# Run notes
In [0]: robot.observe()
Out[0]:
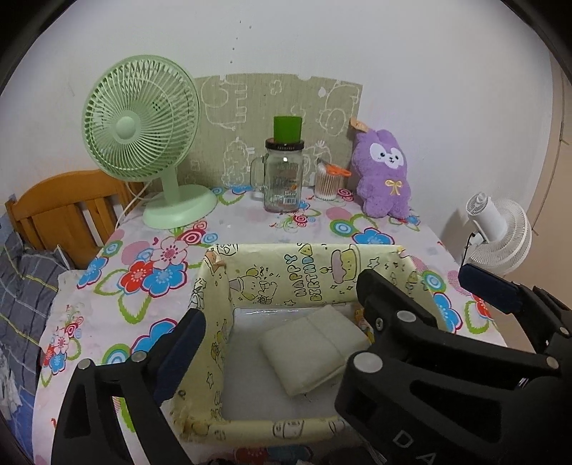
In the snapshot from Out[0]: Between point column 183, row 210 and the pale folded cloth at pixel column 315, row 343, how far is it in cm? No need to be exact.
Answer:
35 cm
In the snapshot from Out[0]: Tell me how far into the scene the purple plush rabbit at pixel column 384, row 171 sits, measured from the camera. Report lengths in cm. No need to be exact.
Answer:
41 cm
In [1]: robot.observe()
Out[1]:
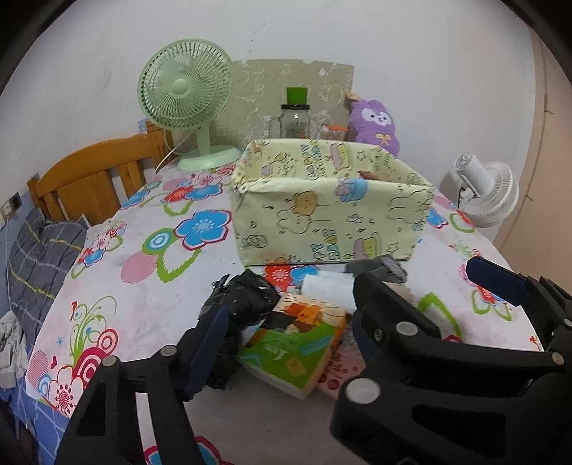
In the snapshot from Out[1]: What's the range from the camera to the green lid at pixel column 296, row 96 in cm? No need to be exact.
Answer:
42 cm
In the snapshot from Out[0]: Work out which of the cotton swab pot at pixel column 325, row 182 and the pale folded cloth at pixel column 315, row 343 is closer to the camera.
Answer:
the pale folded cloth
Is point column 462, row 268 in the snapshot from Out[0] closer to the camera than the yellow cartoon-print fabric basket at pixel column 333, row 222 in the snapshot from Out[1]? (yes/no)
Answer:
yes
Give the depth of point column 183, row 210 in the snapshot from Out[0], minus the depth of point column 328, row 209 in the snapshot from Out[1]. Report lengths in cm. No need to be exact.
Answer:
21 cm
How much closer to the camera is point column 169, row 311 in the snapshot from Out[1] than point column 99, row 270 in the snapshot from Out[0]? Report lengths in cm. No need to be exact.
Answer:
9 cm
